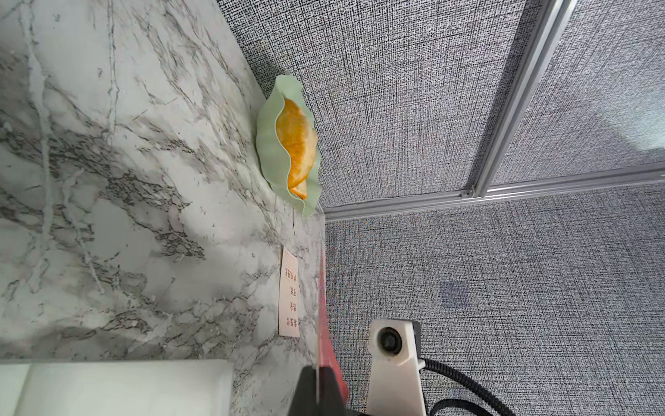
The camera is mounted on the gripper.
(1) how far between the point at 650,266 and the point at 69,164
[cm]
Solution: 108.2 centimetres
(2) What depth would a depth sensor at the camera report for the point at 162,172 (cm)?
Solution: 24.8 centimetres
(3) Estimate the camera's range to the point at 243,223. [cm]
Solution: 38.3 centimetres
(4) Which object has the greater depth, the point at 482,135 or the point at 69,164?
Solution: the point at 482,135
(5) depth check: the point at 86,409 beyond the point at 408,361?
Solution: no
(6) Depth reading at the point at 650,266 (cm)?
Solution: 73.5 centimetres
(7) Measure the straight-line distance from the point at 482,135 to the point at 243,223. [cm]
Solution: 58.6 centimetres
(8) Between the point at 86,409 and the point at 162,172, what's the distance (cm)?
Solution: 16.8 centimetres
